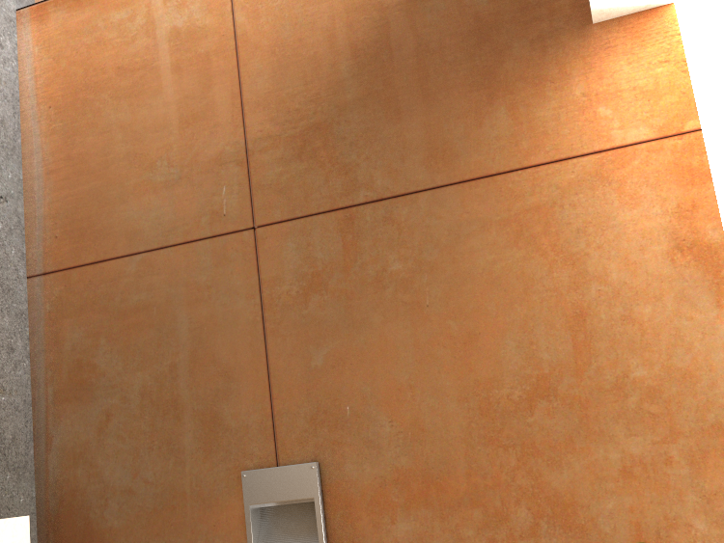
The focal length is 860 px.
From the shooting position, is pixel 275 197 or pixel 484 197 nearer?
pixel 484 197

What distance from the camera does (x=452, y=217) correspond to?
227 cm

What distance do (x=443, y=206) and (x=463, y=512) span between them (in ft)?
2.59

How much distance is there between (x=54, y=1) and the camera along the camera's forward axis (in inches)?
112

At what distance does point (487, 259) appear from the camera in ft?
7.27

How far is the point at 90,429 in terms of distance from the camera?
2.51m

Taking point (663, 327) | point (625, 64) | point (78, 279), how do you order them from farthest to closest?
point (78, 279)
point (625, 64)
point (663, 327)

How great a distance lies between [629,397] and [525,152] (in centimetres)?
67

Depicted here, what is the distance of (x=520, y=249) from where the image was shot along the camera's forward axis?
2.19 m

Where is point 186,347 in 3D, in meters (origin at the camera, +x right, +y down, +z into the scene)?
(-0.50, 0.22, 2.45)

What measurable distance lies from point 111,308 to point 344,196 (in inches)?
31.1

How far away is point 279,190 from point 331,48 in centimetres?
44

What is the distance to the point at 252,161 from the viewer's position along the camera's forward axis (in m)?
2.49

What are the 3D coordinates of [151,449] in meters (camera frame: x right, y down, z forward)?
(-0.60, 0.51, 2.43)

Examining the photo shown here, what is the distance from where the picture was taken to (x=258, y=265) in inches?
95.4

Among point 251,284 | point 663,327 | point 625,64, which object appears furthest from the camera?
point 251,284

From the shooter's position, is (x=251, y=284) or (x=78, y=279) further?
(x=78, y=279)

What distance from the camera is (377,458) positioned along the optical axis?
221 cm

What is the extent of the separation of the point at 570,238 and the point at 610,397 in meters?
0.41

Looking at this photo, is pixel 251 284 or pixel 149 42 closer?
pixel 251 284

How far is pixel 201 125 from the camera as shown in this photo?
8.42ft

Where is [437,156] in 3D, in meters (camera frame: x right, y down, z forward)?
(0.20, -0.31, 2.31)

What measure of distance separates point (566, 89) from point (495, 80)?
0.19m
